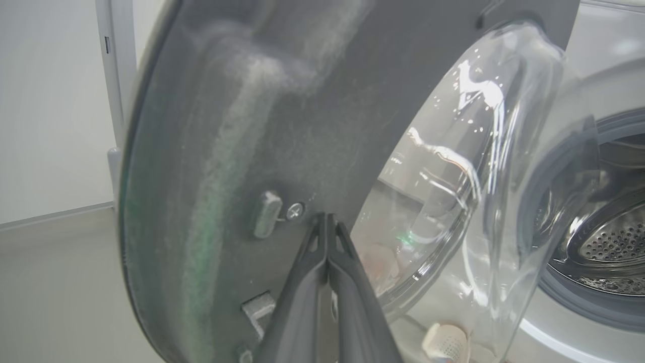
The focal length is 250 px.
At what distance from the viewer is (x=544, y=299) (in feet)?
1.380

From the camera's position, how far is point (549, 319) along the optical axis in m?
0.418
